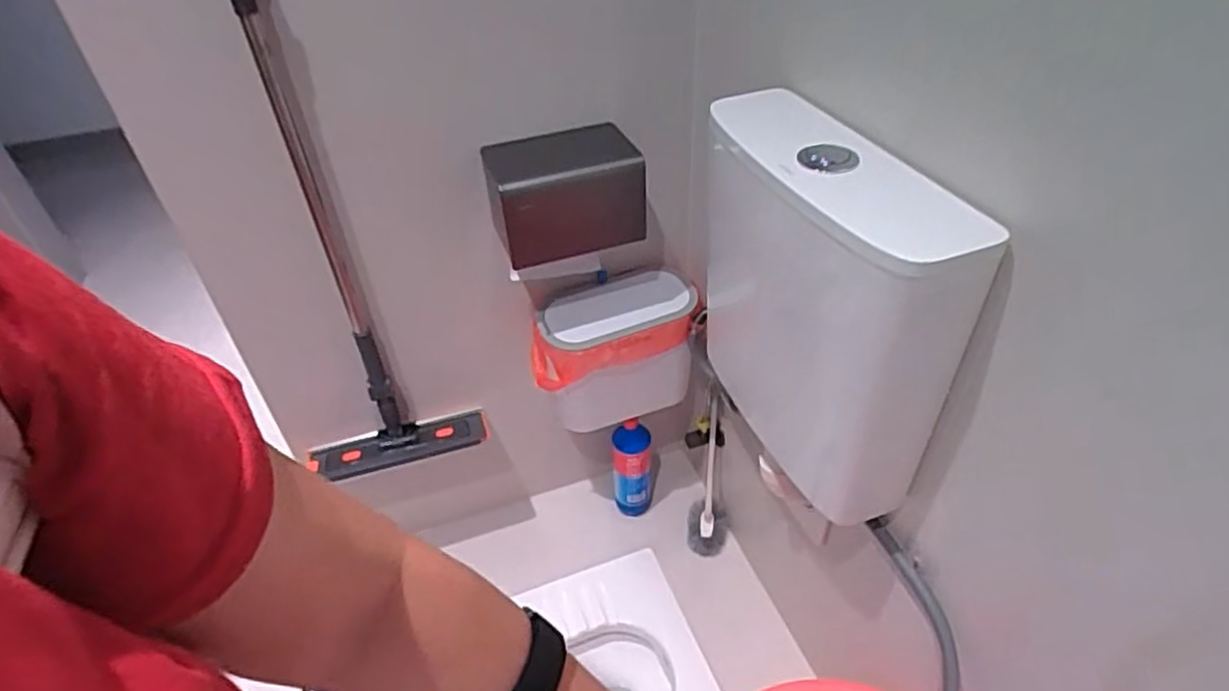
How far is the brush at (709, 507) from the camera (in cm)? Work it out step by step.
Opposite edges: (712, 393), (712, 556)
Actual size across the line of sight ~ 31.5 cm
Size in the image = 556 - 393 = 163 px
Focal length ~ 700 px
Depth = focal length * actual size / size in the image = 700 * 31.5 / 163 = 135.3 cm
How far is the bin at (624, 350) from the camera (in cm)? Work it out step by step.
Opposite edges: (530, 352), (691, 352)
Actual size across the line of sight ~ 27.8 cm
Size in the image = 691 - 530 = 161 px
Depth = focal length * actual size / size in the image = 700 * 27.8 / 161 = 120.9 cm
